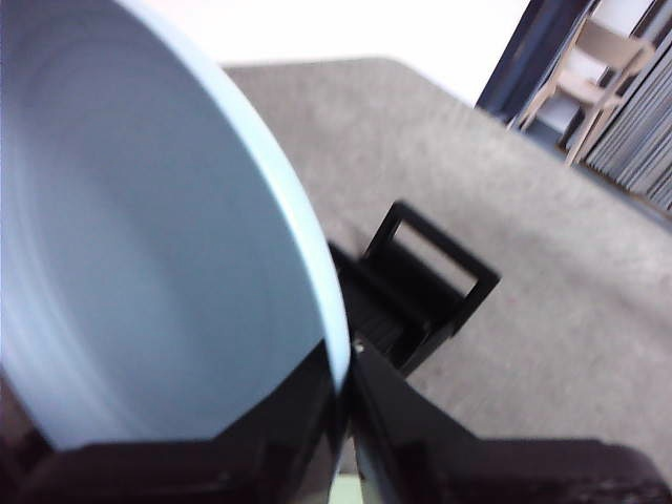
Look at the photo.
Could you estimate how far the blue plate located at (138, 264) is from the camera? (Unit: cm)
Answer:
16.8 cm.
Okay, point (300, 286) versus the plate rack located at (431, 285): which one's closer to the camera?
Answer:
Point (300, 286).
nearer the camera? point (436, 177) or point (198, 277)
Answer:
Point (198, 277).
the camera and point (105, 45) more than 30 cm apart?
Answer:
No.
